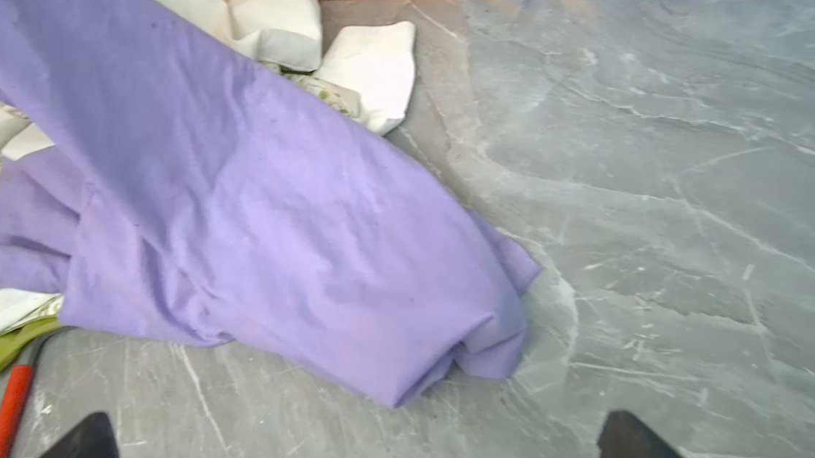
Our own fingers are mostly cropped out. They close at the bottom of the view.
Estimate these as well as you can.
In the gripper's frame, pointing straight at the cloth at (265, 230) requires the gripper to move down.
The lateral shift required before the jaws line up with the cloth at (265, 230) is 5.8 cm left.
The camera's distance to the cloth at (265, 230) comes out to 32.6 cm.
